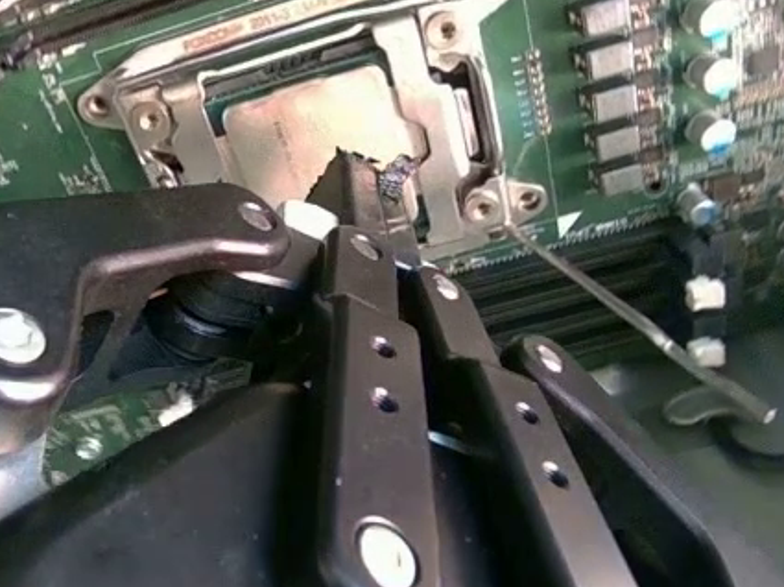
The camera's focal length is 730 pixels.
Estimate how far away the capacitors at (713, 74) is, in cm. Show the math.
Real size ≈ 1.1 cm
Endpoints: (690, 63), (736, 86)
Size in pixels = √((736 − 690)² + (86 − 63)²) = 51 px
Distance = focal length × real size ÷ size in pixels = 730 × 1.1 ÷ 51 = 15.7 cm
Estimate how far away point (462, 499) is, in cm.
8.4
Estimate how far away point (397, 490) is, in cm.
7.1
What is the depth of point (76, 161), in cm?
18.0
